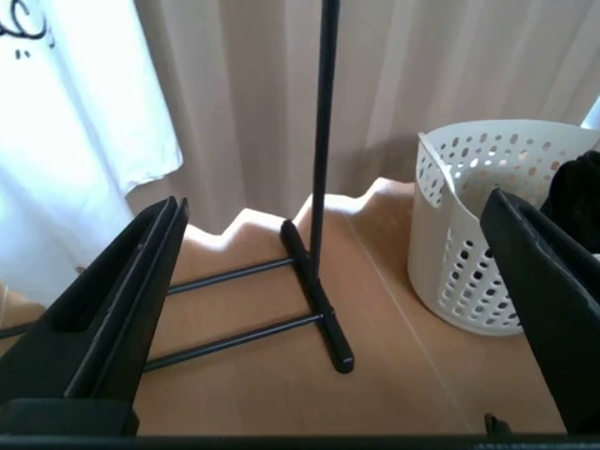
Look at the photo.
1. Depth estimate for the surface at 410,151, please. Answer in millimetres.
1065 millimetres
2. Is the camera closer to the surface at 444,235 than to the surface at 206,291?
yep
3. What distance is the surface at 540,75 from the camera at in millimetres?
1014 millimetres
